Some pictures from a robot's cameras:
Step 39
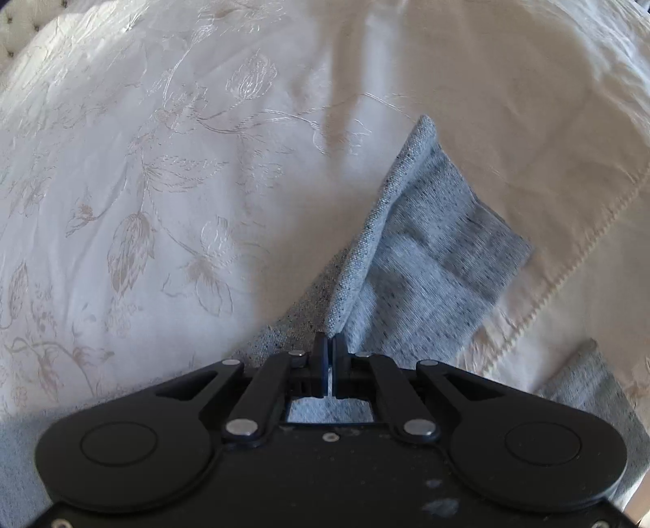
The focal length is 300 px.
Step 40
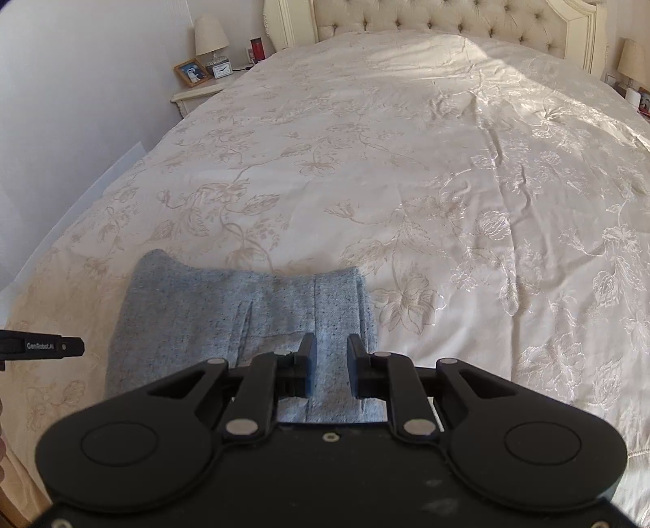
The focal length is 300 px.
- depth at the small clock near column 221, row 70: 54.4 inches
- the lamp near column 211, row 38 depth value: 50.3 inches
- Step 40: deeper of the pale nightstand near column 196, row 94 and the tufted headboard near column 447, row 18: the pale nightstand
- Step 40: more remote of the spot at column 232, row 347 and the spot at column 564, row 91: the spot at column 564, row 91
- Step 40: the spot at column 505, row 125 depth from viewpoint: 22.7 inches
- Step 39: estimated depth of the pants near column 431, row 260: 6.7 inches
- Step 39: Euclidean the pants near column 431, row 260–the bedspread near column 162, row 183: 8.1 inches
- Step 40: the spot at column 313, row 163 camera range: 19.8 inches
